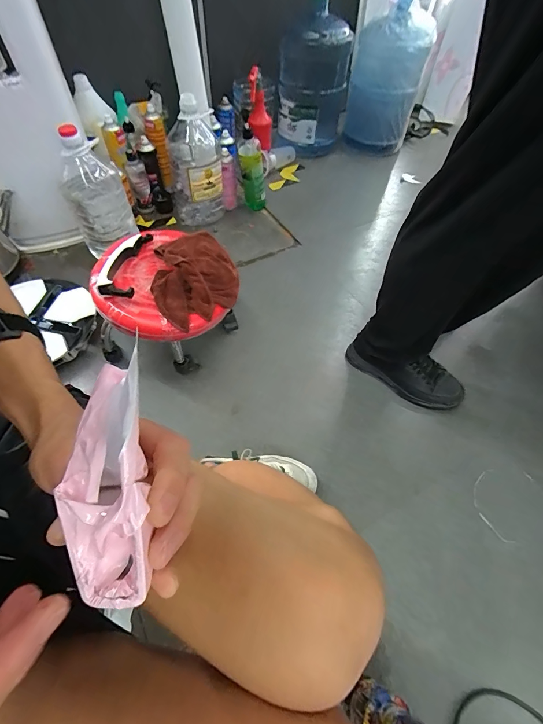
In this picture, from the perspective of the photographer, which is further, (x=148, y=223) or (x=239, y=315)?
(x=148, y=223)

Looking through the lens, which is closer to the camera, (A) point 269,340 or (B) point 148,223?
(A) point 269,340

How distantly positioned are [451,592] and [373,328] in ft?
1.733

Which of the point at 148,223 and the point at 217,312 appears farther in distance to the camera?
the point at 148,223

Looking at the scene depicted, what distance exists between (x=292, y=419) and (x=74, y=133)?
850 millimetres

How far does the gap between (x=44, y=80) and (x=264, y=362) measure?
86.4cm

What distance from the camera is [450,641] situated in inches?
20.88

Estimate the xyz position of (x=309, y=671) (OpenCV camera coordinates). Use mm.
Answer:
(20, 163, 165)

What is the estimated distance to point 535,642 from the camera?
21.37 inches

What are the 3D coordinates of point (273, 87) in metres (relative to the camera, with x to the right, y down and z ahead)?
(0.006, -1.065, 1.387)

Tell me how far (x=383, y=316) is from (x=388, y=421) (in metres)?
0.241

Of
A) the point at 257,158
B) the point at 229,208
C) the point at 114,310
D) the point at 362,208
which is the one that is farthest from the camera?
the point at 362,208

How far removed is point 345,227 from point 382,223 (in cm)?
13.0

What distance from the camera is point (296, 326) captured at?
96.9cm

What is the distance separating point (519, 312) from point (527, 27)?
790 millimetres

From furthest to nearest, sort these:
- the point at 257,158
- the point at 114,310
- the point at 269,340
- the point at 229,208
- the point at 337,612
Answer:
the point at 229,208 → the point at 257,158 → the point at 269,340 → the point at 114,310 → the point at 337,612

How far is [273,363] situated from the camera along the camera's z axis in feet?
2.914

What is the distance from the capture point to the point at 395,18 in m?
1.218

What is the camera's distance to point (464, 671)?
1.656 feet

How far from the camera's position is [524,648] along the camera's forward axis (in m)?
0.536

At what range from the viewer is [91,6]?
104.2 centimetres

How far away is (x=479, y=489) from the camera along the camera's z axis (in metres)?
0.683

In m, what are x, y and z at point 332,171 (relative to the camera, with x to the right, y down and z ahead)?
(0.251, -0.781, 1.449)
